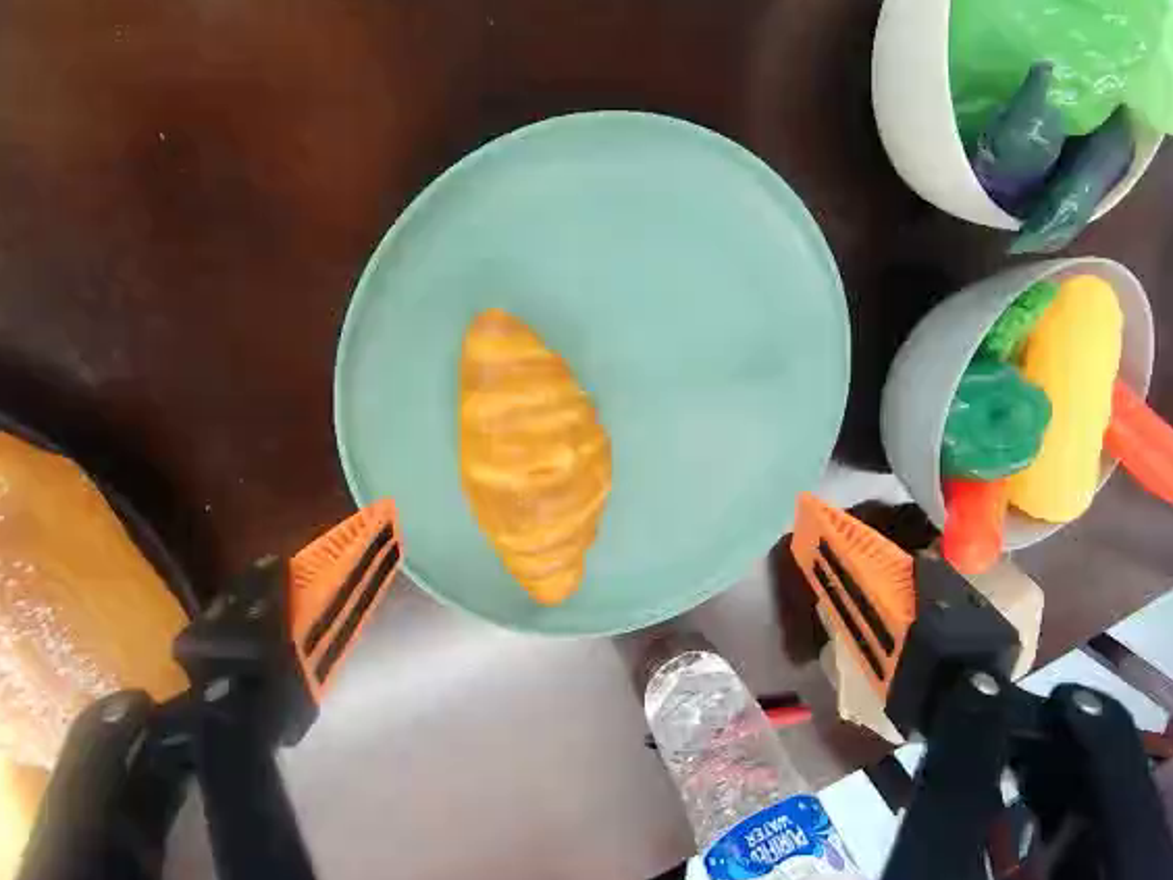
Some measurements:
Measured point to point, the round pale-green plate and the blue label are 24 centimetres apart.
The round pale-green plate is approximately 25 centimetres in width.
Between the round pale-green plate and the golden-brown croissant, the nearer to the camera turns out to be the golden-brown croissant.
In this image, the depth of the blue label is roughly 21 centimetres.
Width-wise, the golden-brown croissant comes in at 6 centimetres.
